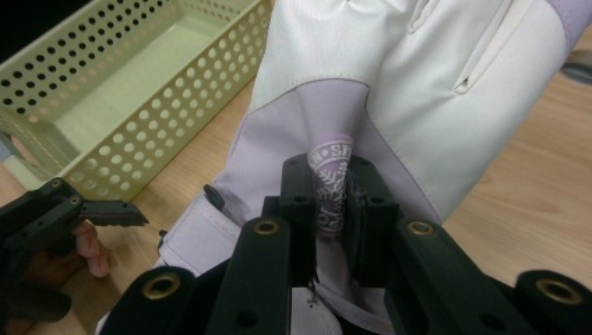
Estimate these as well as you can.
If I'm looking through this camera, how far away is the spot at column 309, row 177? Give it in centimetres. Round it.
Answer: About 9 cm from the camera.
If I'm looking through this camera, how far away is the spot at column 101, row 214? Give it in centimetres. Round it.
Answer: About 21 cm from the camera.
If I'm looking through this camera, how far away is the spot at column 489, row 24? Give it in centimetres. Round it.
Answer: About 9 cm from the camera.
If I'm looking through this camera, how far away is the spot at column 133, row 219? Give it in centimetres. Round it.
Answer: About 22 cm from the camera.
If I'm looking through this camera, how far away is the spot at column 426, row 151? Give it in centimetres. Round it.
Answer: About 10 cm from the camera.
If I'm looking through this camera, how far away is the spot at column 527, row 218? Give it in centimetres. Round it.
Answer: About 24 cm from the camera.
